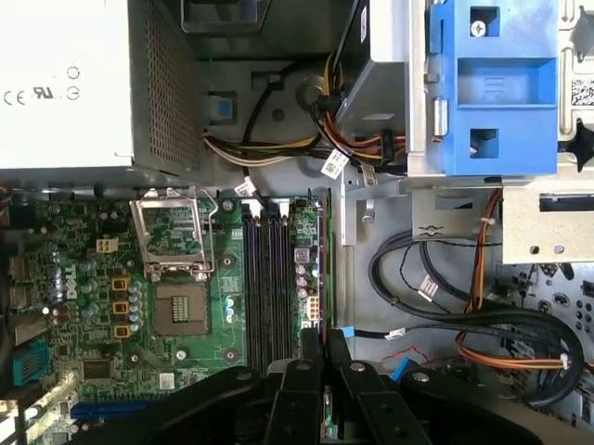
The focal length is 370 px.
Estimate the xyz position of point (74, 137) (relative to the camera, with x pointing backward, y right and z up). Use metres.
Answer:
(-0.138, -0.085, 0.034)

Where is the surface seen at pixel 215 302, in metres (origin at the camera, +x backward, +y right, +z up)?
(-0.286, -0.064, -0.059)

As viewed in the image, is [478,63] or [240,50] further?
[240,50]

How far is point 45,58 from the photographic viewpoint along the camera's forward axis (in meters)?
0.136

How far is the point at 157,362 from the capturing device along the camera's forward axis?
28.7cm

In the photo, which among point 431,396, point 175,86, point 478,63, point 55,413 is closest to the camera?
point 431,396

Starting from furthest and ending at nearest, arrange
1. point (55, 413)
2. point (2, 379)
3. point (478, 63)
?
point (55, 413)
point (2, 379)
point (478, 63)

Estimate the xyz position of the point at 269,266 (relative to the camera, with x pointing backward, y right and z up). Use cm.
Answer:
(-28.0, -2.1, -3.0)

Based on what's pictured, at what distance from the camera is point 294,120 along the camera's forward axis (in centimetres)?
29.1

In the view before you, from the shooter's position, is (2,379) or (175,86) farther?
(2,379)

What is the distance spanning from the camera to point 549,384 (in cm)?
22.8

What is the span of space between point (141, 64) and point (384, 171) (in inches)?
6.90

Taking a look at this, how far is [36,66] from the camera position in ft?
0.448

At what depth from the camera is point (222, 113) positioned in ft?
0.947

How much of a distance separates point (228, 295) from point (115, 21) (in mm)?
199

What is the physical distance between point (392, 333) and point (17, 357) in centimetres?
27.5

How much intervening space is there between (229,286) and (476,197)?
0.190 m

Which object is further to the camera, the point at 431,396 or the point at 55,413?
the point at 55,413

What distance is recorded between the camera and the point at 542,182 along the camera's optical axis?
14.3cm

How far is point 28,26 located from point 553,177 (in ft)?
0.686

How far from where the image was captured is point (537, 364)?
0.231 meters

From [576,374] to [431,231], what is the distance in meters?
0.117

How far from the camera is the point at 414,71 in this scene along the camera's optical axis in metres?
0.135
